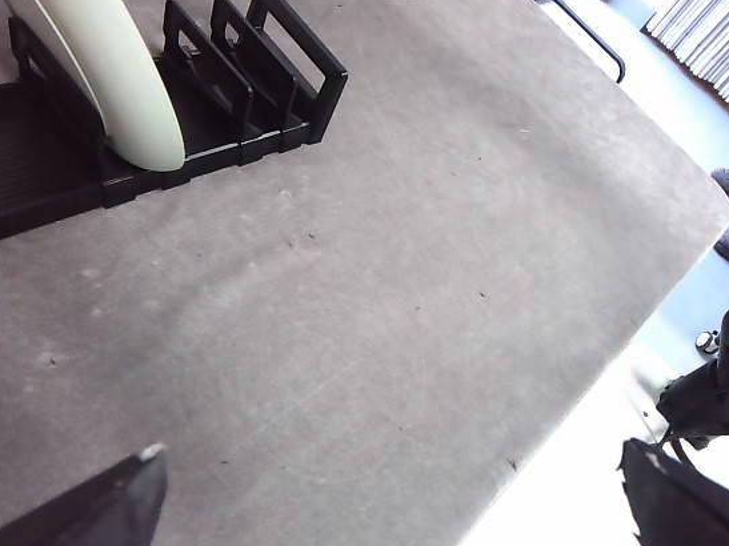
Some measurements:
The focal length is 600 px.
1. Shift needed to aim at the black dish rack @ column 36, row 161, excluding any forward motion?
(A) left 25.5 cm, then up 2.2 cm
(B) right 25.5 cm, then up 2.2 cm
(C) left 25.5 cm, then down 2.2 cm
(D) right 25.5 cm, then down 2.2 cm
A
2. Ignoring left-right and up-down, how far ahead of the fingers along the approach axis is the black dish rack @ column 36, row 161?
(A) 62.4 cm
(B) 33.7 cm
B
